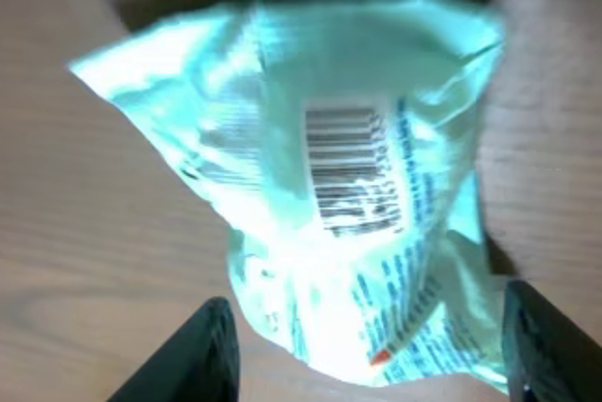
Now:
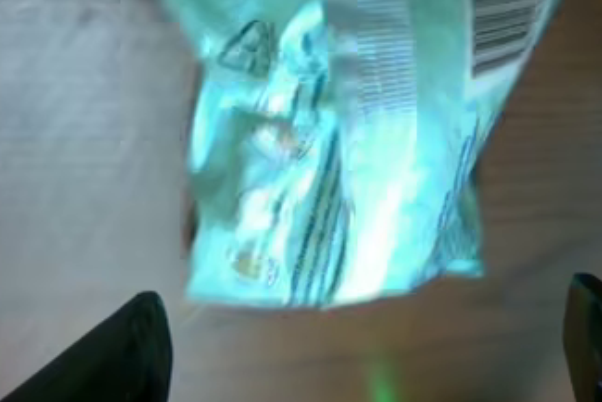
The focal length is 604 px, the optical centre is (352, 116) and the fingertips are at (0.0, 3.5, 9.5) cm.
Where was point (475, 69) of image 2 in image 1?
[332, 231]
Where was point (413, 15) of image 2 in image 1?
[267, 179]
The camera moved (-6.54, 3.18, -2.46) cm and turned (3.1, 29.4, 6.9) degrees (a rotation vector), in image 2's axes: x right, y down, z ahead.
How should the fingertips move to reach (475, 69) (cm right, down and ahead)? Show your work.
Match in image 1: (332, 231)
Lens distortion: small
Without the rotation = (332, 231) rotated by (-3.1, -29.4, -6.9) degrees = (3, 311)
Disparity in x = 3 - 475 = -472 px
Pixels from centre = 3 - 352 = -349 px
Depth = (focal length * move right - pixels from centre * move ahead) / disparity = (604 * (-6.54) - (-349) * (-2.46)) / (-472) = (-3950.16 - 858.54) / (-472) = -4808.7 / (-472) = 10.2 cm
Right of the camera = (x - centre x) * depth / focal length = (475 - 352) * 10.2 / 604 = 2.1 cm
Down from the camera = (y - centre y) * depth / focal length = (69 - 116) * 10.2 / 604 = -0.8 cm
From the fingertips = (right, down, depth) - fingertips = (2.1, -0.8, 10.2) - (0.0, 3.5, 9.5) = (2.1, -4.3, 0.7) cm
Would the fingertips close on that exact spot? no
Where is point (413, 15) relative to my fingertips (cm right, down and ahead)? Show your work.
Match in image 1: (267, 179)
Lens distortion: small
Without the rotation = (267, 179) rotated by (-3.1, -29.4, -6.9) degrees = (-98, 267)
Disparity in x = -98 - 413 = -511 px
Pixels from centre = -98 - 352 = -450 px
Depth = (focal length * move right - pixels from centre * move ahead) / disparity = (604 * (-6.54) - (-450) * (-2.46)) / (-511) = (-3950.16 - 1107) / (-511) = -5057.16 / (-511) = 9.9 cm
Right of the camera = (x - centre x) * depth / focal length = (413 - 352) * 9.9 / 604 = 1.0 cm
Down from the camera = (y - centre y) * depth / focal length = (15 - 116) * 9.9 / 604 = -1.7 cm
From the fingertips = (right, down, depth) - fingertips = (1.0, -1.7, 9.9) - (0.0, 3.5, 9.5) = (1.0, -5.2, 0.4) cm
Would the fingertips close on that exact spot? no
